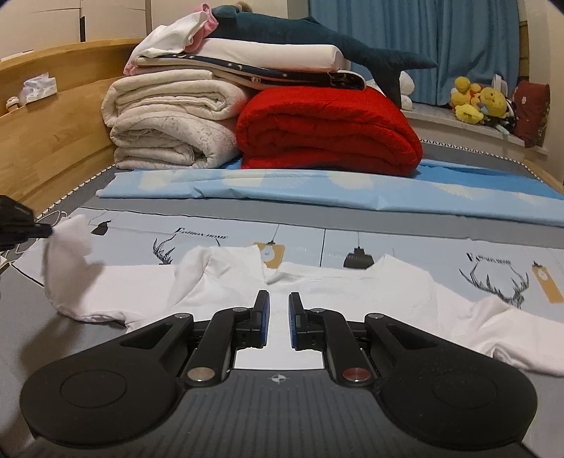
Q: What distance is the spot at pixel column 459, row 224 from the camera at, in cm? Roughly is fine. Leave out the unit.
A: 52
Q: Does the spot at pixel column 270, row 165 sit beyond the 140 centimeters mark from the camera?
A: no
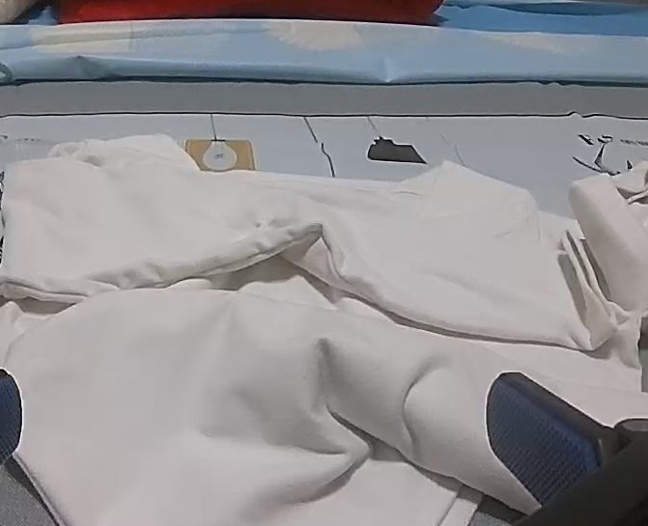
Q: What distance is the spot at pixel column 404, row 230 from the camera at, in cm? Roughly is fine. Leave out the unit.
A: 56
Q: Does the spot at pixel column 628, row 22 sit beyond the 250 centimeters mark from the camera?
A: no
